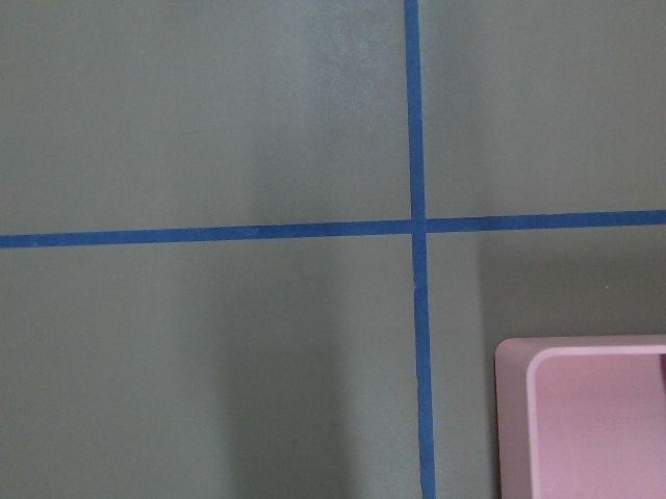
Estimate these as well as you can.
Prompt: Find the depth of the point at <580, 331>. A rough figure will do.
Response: 0.33m

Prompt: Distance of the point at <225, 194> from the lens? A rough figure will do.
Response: 0.36m

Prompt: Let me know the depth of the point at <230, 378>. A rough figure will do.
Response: 0.35m

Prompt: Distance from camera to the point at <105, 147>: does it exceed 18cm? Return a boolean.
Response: true

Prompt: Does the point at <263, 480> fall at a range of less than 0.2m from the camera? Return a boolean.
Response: false

